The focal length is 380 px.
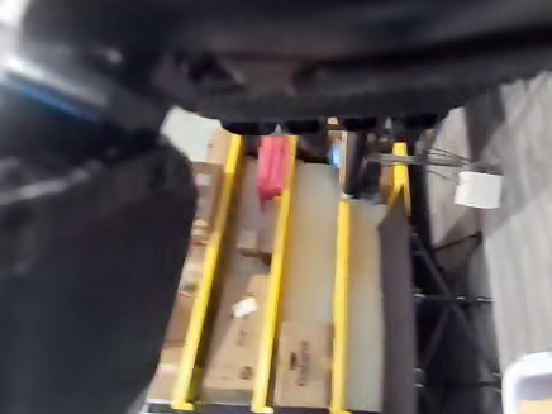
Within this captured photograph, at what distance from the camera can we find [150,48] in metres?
0.052

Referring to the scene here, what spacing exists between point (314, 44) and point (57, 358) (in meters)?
0.057

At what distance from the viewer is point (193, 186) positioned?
6.9 centimetres

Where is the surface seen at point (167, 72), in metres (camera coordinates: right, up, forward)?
(-0.015, 0.019, 0.055)

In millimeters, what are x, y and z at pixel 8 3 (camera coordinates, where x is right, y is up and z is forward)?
(-33, 25, 48)

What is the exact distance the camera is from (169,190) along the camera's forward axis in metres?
0.063

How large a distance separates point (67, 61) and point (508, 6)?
0.191 ft

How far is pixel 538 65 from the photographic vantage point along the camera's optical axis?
0.189 ft

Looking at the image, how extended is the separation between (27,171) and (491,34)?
63mm

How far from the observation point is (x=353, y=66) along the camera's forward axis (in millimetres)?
57

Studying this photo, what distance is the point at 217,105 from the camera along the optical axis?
6.2 centimetres

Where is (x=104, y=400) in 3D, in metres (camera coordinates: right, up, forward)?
(-0.029, -0.033, 0.067)

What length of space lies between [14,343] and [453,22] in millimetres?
71

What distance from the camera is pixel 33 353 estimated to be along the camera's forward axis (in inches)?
2.12

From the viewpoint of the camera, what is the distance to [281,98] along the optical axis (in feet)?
0.206

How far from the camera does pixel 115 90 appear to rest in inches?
2.19
